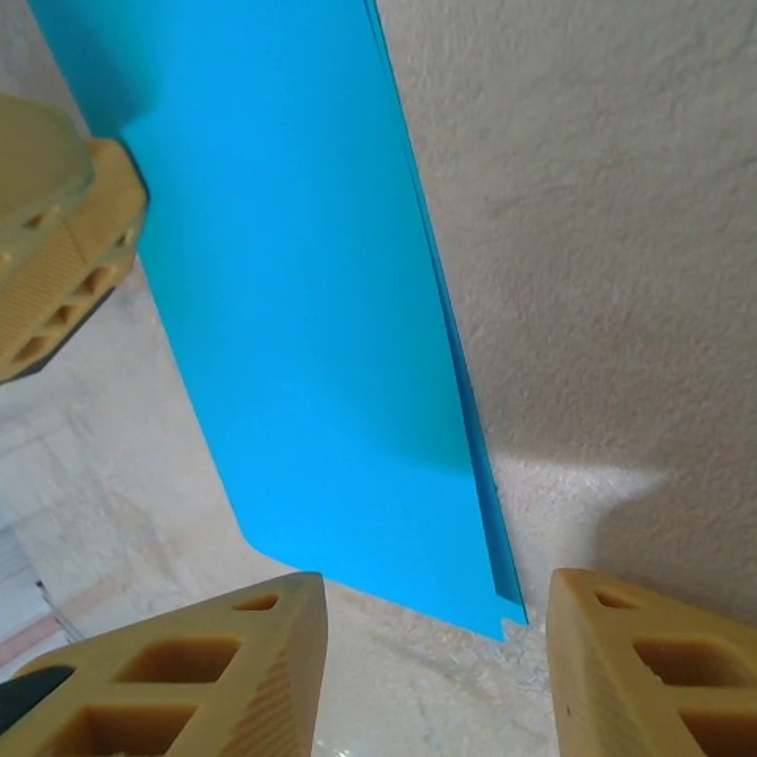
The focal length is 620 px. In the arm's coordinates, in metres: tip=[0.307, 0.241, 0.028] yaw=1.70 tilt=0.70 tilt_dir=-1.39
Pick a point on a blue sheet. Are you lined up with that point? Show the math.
Blue sheet: pixel (289, 256)
Going straight down, the gripper lands at: (506, 536)
Error right in the picture ≈ -0.049 m
Error up in the picture ≈ 0.040 m
Picture right, in the arm's axes = (cos(yaw), sin(yaw)) = (cos(1.70), sin(1.70)) = (-0.129, 0.992)
Picture up, in the arm's axes = (-sin(yaw), cos(yaw)) = (-0.992, -0.129)
Move = error right × picture right + error up × picture up = -0.049 × (-0.129, 0.992) + 0.040 × (-0.992, -0.129) = (-0.033, -0.054) m
Target = tip + move = (0.307, 0.241) + (-0.033, -0.054) = (0.274, 0.187) m
Length of the move = √((-0.033)² + (-0.054)²) = 0.063 m
Lined up (within 0.02 m)? 0.063 ≥ 0.02, so no
